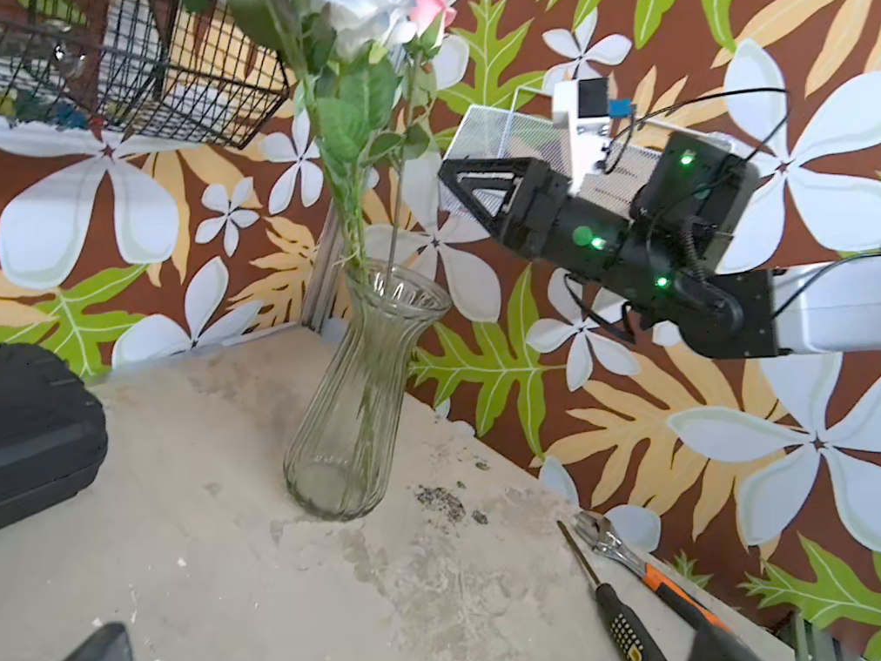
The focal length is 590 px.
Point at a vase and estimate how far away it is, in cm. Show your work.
Location: (341, 448)
Edges: (324, 518), (404, 269)
Apparent size = sqrt((404 - 324)**2 + (518 - 269)**2) = 262 px
Real size ~ 22.5 cm
Distance = focal length * real size / apparent size = 590 * 22.5 / 262 = 50.7 cm
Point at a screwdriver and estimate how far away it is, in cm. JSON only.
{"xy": [643, 658], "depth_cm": 49.8}
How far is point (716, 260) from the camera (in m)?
0.44
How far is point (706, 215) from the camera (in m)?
0.43
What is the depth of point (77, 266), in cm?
57.5
